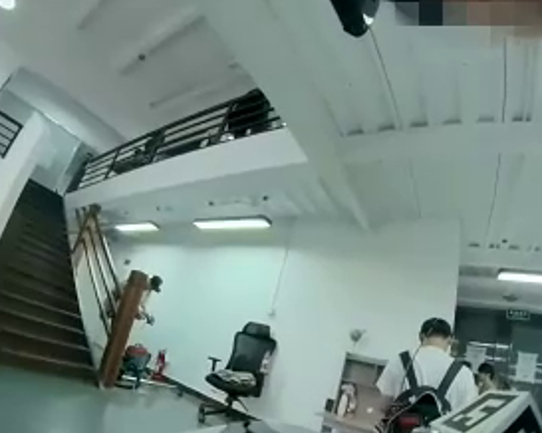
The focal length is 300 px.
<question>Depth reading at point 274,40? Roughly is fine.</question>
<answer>It's roughly 1.8m from the lens.</answer>
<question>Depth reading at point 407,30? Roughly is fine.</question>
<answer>It's roughly 1.6m from the lens.</answer>
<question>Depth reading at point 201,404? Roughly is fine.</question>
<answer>It's roughly 3.2m from the lens.</answer>
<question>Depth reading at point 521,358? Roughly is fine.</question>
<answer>It's roughly 3.8m from the lens.</answer>
